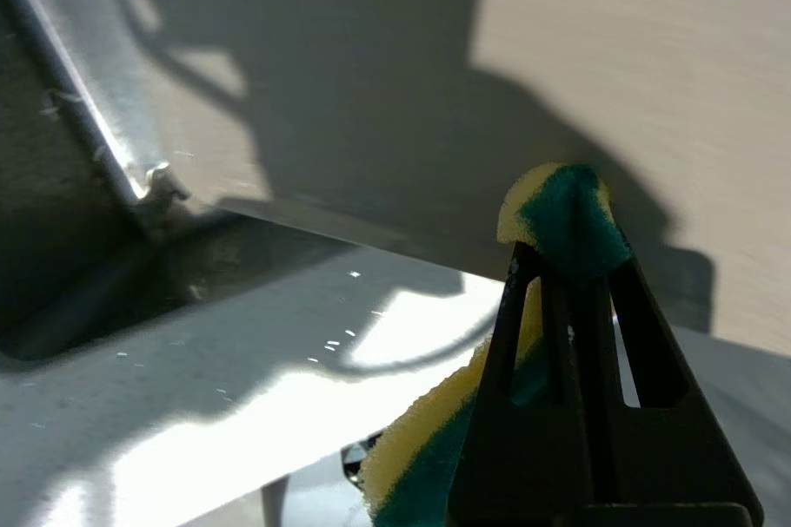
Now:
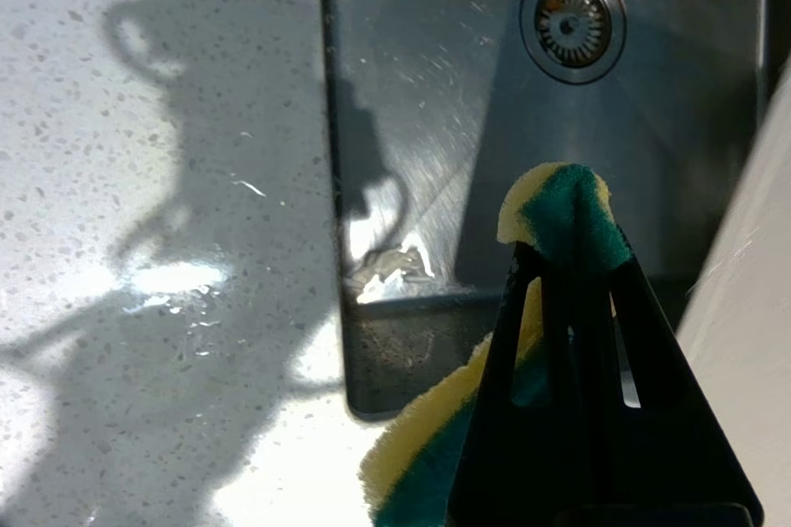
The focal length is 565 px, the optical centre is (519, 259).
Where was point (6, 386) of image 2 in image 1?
out of view
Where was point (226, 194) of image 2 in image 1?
out of view
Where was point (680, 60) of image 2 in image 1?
out of view
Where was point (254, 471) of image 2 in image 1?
out of view
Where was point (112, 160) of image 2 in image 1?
out of view
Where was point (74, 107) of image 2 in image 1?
out of view
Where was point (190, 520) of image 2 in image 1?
out of view
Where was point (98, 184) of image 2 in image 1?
out of view
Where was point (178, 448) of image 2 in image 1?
out of view
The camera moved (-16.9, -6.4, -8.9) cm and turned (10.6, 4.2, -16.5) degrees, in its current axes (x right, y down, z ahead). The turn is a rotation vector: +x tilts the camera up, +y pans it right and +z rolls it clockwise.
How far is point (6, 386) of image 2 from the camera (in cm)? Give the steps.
Same point in image 1: out of view, so can't triangulate
Depth ~ 25.2 cm
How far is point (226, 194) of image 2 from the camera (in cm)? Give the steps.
Same point in image 1: out of view, so can't triangulate
Depth ~ 27.5 cm
